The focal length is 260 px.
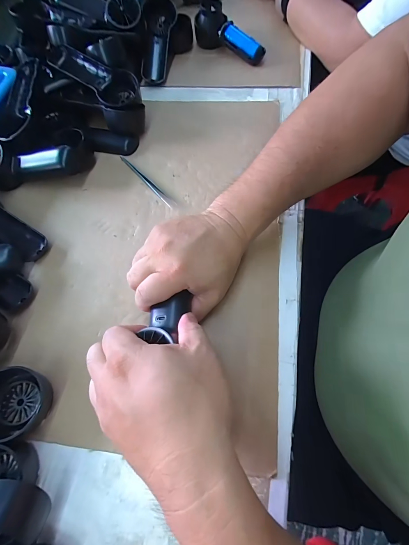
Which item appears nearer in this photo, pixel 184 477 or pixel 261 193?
pixel 184 477

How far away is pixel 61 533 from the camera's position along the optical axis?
226mm

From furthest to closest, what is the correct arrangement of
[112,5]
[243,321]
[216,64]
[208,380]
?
[216,64], [112,5], [243,321], [208,380]

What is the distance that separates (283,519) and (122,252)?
12.16 inches

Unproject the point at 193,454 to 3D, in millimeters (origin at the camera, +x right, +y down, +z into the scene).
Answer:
(-6, 105, 151)

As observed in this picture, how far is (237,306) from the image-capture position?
303 mm

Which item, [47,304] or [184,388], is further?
[47,304]

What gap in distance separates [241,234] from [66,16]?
51.2 centimetres

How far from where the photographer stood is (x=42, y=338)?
29.5cm

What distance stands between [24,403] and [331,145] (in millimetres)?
390

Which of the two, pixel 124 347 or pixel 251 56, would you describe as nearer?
pixel 124 347

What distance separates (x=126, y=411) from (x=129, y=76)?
1.444ft

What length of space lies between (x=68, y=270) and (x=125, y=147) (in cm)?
20.8

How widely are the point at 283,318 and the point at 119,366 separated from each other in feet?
0.604

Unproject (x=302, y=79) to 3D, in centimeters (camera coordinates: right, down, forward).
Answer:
(16.8, -33.0, 44.6)

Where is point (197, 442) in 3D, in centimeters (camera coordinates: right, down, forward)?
(-0.4, 10.0, 15.3)

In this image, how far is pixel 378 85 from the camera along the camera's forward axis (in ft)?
0.748

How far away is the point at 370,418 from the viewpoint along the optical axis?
0.230 metres

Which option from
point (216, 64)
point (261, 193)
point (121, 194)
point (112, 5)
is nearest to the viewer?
point (261, 193)

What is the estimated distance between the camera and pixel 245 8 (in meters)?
0.565

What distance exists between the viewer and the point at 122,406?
0.168 m

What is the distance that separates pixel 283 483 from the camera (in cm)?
22.9

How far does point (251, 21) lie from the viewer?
21.15 inches
